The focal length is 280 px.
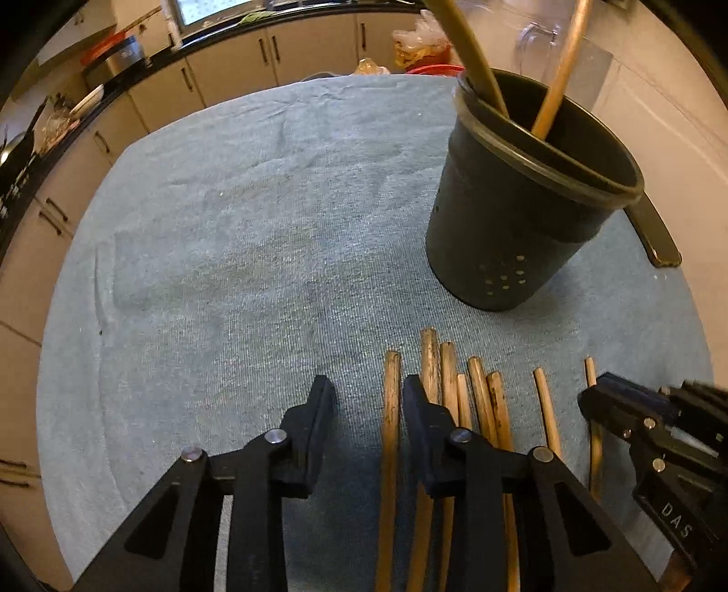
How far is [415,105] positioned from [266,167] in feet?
0.581

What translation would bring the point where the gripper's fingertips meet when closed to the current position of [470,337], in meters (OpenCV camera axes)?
(0.057, -0.022, 0.010)

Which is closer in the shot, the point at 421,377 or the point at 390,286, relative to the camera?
the point at 421,377

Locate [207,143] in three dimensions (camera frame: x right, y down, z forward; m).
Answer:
(-0.169, -0.183, 0.226)

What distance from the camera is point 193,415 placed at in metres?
0.125

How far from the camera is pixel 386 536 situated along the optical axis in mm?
101

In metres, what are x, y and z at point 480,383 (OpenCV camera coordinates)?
(0.058, 0.035, 0.127)

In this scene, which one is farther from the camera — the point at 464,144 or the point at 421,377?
the point at 421,377

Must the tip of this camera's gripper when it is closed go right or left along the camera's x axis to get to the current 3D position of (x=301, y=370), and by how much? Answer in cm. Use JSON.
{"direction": "left", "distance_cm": 3.1}

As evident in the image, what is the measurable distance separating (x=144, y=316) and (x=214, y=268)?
0.208 ft

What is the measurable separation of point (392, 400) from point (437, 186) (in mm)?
150

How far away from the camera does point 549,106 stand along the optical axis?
0.072 m

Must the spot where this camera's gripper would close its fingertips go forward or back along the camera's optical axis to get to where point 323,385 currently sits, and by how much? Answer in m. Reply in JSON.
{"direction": "back", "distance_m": 0.019}

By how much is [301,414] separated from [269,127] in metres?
0.271

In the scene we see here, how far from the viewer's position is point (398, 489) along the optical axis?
0.112 meters

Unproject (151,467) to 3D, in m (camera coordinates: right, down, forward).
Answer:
(-0.126, 0.092, 0.111)

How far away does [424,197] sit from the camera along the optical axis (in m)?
0.179

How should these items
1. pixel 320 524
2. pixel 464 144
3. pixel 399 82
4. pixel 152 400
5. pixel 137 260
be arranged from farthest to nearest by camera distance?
pixel 399 82 > pixel 137 260 > pixel 152 400 > pixel 320 524 > pixel 464 144

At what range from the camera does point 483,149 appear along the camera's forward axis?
0.073m

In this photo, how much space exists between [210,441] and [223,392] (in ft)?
0.092

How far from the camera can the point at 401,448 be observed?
0.120 m

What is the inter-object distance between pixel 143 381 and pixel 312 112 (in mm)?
285

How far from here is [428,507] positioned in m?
0.105

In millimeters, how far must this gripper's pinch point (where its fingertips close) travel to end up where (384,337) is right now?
27

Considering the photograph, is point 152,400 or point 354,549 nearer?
point 354,549

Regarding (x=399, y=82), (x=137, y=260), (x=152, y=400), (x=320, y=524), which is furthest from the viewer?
(x=399, y=82)

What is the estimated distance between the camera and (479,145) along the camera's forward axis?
0.242ft
